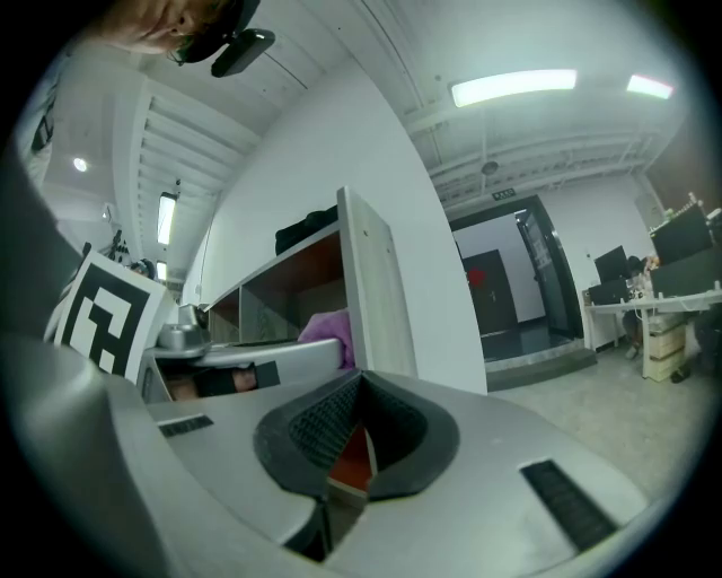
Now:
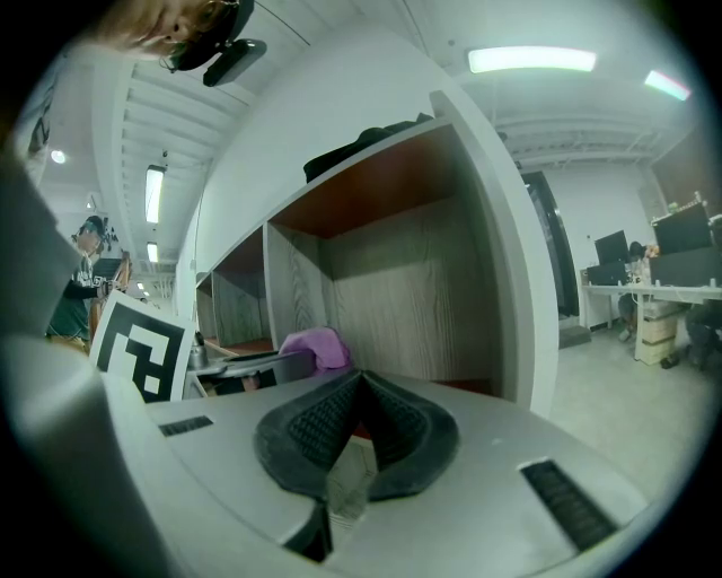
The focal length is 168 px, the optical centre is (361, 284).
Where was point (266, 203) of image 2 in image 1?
[258, 251]
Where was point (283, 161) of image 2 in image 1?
[272, 214]
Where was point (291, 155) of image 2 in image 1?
[278, 209]
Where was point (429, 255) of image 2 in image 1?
hidden
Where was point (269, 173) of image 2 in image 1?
[261, 222]
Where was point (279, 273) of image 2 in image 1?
[249, 326]
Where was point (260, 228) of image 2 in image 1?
[238, 288]
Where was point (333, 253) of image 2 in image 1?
[300, 305]
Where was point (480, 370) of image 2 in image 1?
hidden
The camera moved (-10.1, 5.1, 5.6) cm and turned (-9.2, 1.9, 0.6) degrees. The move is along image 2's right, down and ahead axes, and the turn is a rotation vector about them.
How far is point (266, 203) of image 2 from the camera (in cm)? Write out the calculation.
Match in image 1: (258, 251)
Lens distortion: too large to triangulate
Depth by eye ≈ 46.8 cm
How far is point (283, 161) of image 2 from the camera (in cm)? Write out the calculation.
Match in image 1: (272, 214)
Lens distortion: too large to triangulate
Depth by eye ≈ 43.6 cm
